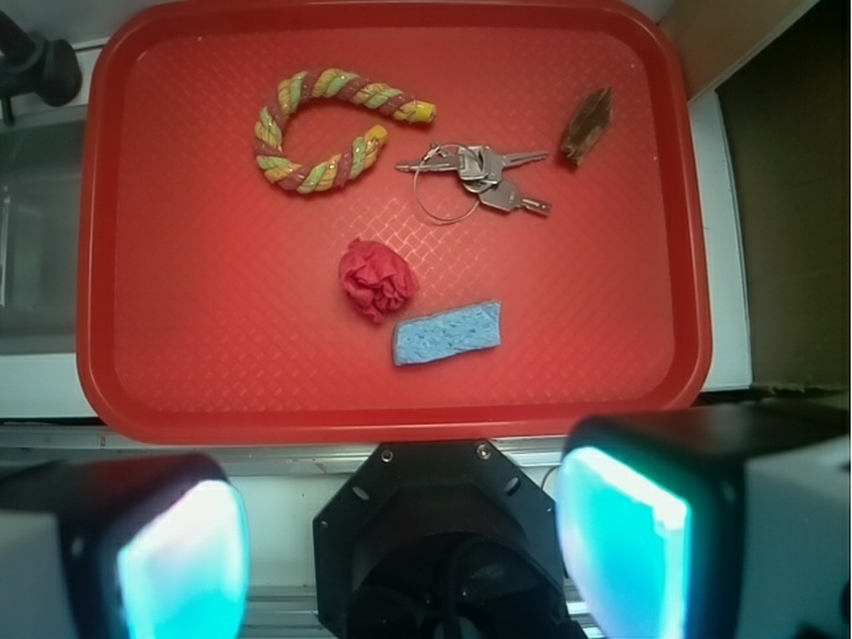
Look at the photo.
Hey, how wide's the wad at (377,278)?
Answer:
5 cm
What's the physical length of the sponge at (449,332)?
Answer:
7 cm
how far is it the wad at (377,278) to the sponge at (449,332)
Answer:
6 cm
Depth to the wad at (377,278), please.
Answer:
25 cm
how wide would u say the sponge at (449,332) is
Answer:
3 cm
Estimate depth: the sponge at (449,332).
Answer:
27 cm
